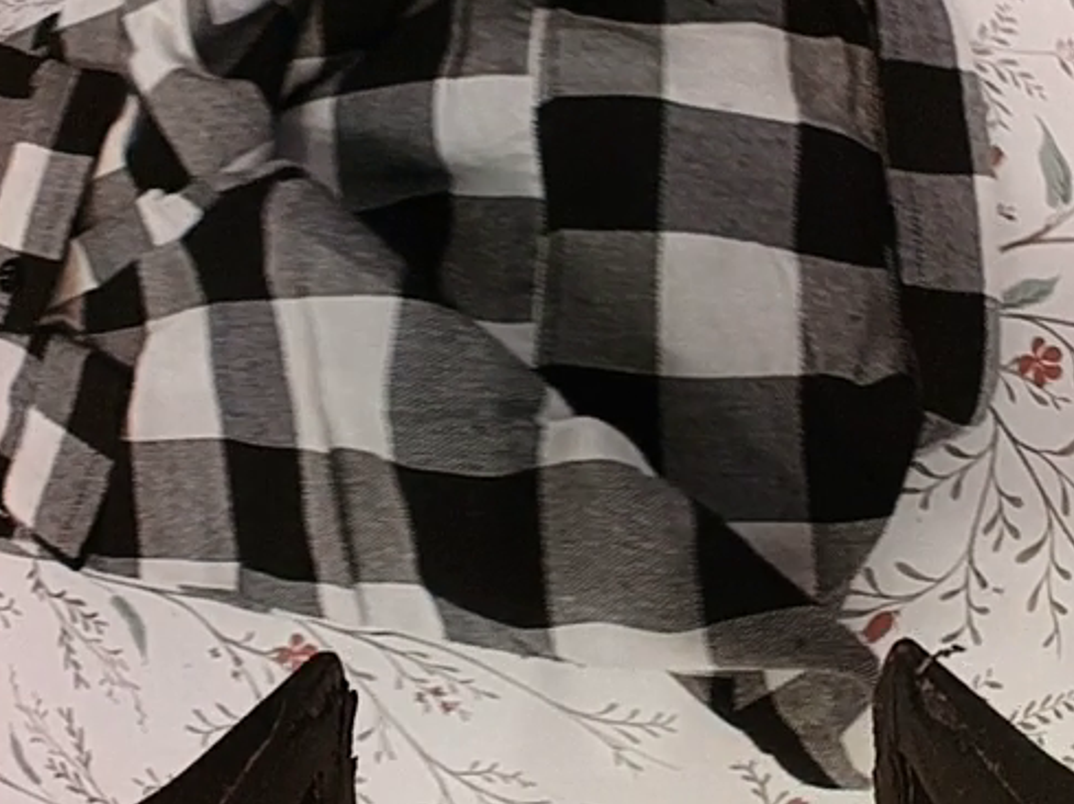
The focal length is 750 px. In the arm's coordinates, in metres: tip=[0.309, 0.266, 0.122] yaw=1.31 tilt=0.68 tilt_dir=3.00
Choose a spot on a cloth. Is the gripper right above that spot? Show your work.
Cloth: at (460, 247)
Going straight down, the gripper lands at: (641, 613)
Error right in the image ≈ -0.056 m
Error up in the image ≈ 0.102 m
Image right, in the arm's axes = (cos(yaw), sin(yaw)) = (cos(1.31), sin(1.31)) = (0.258, 0.966)
Image up, in the arm's axes = (-sin(yaw), cos(yaw)) = (-0.966, 0.258)
Move = error right * image right + error up * image up = -0.056 * (0.258, 0.966) + 0.102 * (-0.966, 0.258) = (-0.113, -0.028) m
Goal = tip + move = (0.309, 0.266) + (-0.113, -0.028) = (0.196, 0.238) m
Distance to move = sqrt((-0.113)^2 + (-0.028)^2) = 0.116 m
Lined up (within 0.02 m)? 0.116 >= 0.02, so no
